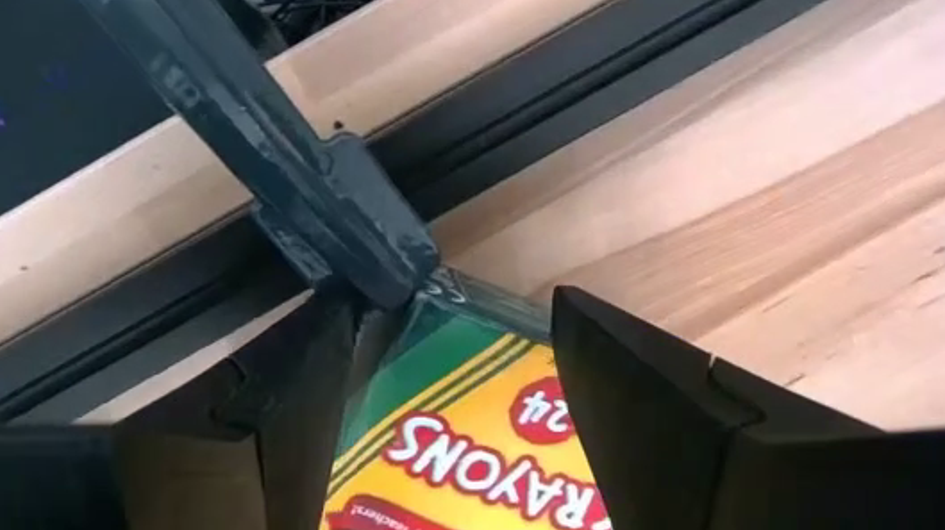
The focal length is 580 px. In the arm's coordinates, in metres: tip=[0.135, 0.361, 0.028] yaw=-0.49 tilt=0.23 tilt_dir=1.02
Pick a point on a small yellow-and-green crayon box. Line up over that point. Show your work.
Small yellow-and-green crayon box: pixel (477, 443)
Going straight down, the gripper lands at: (451, 305)
Offset right in the picture: about 0.007 m
Offset up in the picture: about -0.032 m
Picture right, in the arm's axes = (cos(yaw), sin(yaw)) = (cos(-0.49), sin(-0.49)) = (0.882, -0.471)
Picture up, in the arm's axes = (-sin(yaw), cos(yaw)) = (0.471, 0.882)
Move = offset right * picture right + offset up * picture up = 0.007 * (0.882, -0.471) + (-0.032) * (0.471, 0.882) = (-0.009, -0.032) m
Target = tip + move = (0.135, 0.361) + (-0.009, -0.032) = (0.126, 0.329) m
Distance to move = sqrt((-0.009)^2 + (-0.032)^2) = 0.033 m
Lined up already (within 0.02 m)? 0.033 >= 0.02, so no
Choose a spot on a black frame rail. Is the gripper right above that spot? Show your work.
Black frame rail: pixel (542, 68)
Going straight down, the gripper lands at: (451, 305)
Offset right in the picture: about 0.017 m
Offset up in the picture: about 0.047 m
Picture right, in the arm's axes = (cos(yaw), sin(yaw)) = (cos(-0.49), sin(-0.49)) = (0.882, -0.471)
Picture up, in the arm's axes = (-sin(yaw), cos(yaw)) = (0.471, 0.882)
Move = offset right * picture right + offset up * picture up = 0.017 * (0.882, -0.471) + 0.047 * (0.471, 0.882) = (0.037, 0.033) m
Target = tip + move = (0.135, 0.361) + (0.037, 0.033) = (0.172, 0.394) m
Distance to move = sqrt(0.037^2 + 0.033^2) = 0.050 m
Lined up (within 0.02 m)? 0.050 >= 0.02, so no
